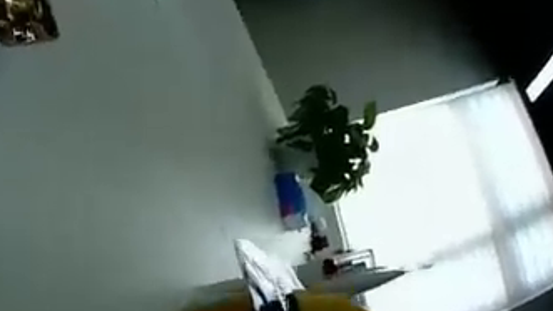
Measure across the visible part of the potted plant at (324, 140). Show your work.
Real size ≈ 28.6 cm
Opposite edges: (287, 123), (368, 160)
Apparent size = √((368 − 287)² + (160 − 123)²) = 89 px
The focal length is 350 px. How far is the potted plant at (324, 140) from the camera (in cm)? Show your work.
Distance from the camera = focal length × real size / apparent size = 350 × 28.6 / 89 = 112.5 cm
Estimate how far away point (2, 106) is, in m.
0.143
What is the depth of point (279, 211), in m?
0.917
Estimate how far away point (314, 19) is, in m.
3.092
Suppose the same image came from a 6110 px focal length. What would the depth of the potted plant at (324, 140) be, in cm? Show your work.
Distance from the camera = focal length × real size / apparent size = 6110 × 28.6 / 89 = 1963.4 cm
